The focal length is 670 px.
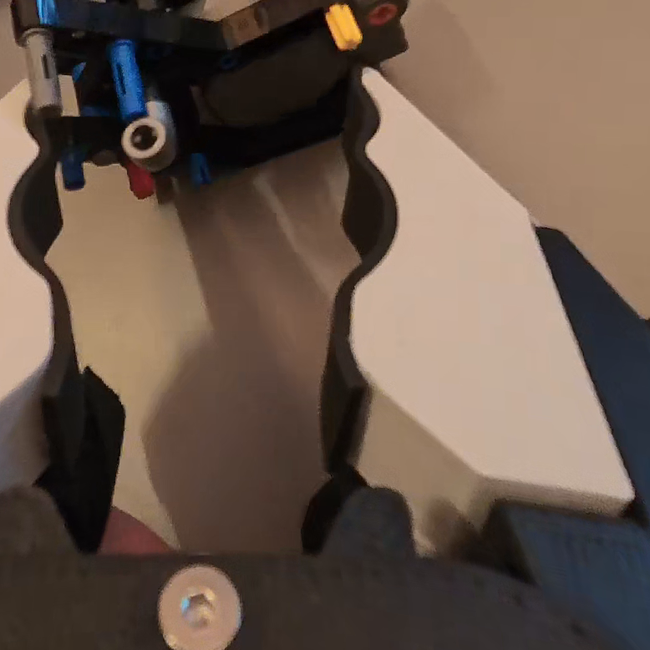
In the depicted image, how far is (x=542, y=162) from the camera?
161 mm

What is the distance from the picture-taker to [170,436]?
16.3cm

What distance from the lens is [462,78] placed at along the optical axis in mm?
166

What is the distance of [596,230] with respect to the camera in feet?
0.52

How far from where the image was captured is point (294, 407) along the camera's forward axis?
0.16 meters

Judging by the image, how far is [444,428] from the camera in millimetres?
74

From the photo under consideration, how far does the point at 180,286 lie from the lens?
0.17m

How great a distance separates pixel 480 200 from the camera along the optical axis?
99 mm
